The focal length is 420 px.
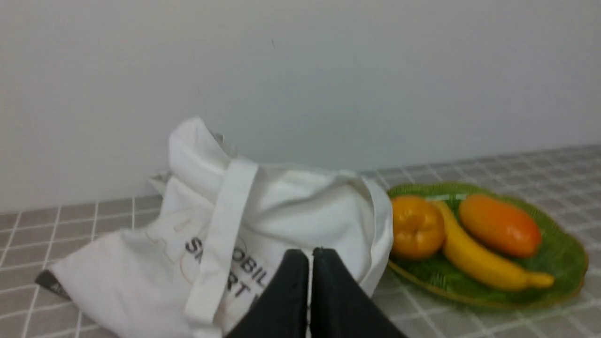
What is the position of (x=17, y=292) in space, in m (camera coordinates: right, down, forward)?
(-0.300, 0.125, 0.448)

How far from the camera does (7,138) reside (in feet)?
1.741

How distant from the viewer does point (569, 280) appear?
0.455m

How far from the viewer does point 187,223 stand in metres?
0.341

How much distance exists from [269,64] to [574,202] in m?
0.507

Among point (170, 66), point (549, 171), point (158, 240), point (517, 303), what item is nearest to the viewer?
point (158, 240)

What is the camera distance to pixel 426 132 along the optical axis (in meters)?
0.710

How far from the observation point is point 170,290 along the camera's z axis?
33.1 centimetres

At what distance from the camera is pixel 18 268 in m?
0.479

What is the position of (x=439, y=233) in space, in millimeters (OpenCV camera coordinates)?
(148, 64, 461)

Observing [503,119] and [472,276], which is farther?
[503,119]

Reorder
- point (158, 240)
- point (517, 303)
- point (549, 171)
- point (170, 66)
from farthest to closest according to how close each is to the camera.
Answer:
point (549, 171) → point (170, 66) → point (517, 303) → point (158, 240)

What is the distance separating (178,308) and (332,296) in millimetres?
273

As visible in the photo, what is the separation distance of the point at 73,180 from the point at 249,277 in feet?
1.218

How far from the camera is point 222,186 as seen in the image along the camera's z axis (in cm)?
34.0

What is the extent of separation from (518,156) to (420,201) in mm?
416

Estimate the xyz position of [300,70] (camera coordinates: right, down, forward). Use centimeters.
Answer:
(-0.2, -14.5, 59.1)

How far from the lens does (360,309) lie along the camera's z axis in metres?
0.083

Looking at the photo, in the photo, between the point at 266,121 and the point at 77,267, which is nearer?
the point at 77,267

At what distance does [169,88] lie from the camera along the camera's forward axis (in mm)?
554

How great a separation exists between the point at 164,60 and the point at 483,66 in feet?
1.575

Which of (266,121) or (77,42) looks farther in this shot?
(266,121)

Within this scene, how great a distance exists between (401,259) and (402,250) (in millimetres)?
21
